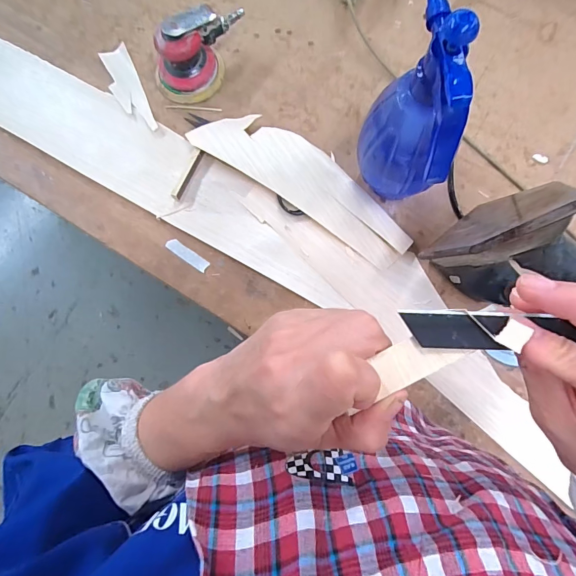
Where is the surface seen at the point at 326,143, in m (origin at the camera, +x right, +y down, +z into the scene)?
(0.064, -0.237, 0.637)

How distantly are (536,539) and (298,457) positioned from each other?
13.6cm

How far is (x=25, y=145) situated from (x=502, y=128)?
2.582ft

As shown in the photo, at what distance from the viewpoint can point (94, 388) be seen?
11.01 inches

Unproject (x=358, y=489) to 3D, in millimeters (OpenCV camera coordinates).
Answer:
(40, 113, 218)

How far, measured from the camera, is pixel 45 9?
69.6 cm

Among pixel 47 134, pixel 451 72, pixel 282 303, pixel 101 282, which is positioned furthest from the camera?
pixel 101 282

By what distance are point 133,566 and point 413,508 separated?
141 millimetres

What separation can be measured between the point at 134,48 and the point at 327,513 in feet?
2.527

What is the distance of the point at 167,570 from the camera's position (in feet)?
0.576

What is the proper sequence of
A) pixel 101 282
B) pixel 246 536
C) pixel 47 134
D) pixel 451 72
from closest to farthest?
pixel 246 536, pixel 451 72, pixel 47 134, pixel 101 282

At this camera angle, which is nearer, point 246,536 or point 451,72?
point 246,536

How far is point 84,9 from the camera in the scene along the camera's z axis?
0.693 m

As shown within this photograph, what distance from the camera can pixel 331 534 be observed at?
0.194 m

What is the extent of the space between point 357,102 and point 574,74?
35.4 centimetres

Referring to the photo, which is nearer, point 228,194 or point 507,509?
point 507,509

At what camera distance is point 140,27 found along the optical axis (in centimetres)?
68.3

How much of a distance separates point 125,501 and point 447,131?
42.0 cm

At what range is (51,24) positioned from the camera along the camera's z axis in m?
0.693

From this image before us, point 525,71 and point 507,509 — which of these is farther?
point 525,71

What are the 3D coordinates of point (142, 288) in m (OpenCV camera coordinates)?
(-0.518, 0.001, 1.379)

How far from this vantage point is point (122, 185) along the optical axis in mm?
633

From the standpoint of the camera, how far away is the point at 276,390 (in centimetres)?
16.8
